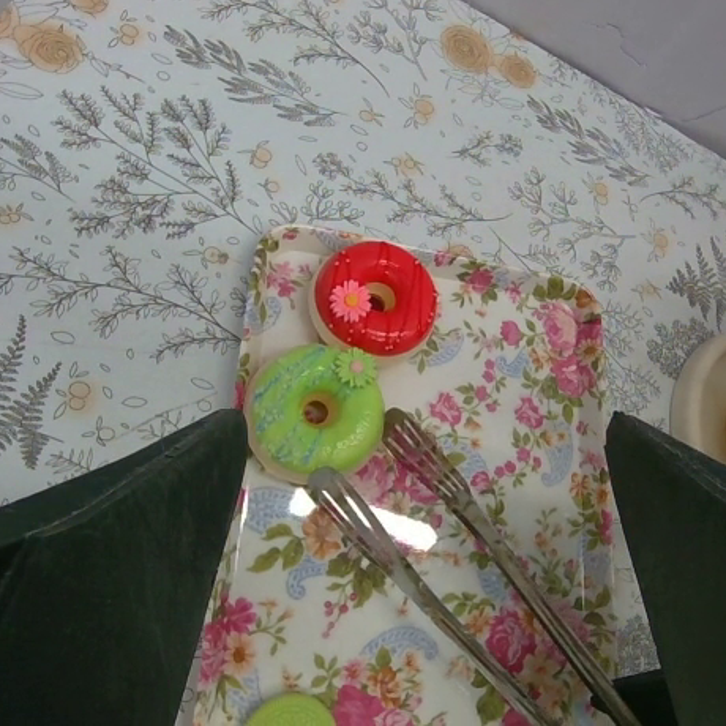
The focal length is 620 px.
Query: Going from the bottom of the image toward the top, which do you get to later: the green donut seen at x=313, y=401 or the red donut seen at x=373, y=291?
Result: The red donut.
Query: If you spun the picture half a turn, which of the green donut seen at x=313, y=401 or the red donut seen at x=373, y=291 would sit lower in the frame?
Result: The red donut.
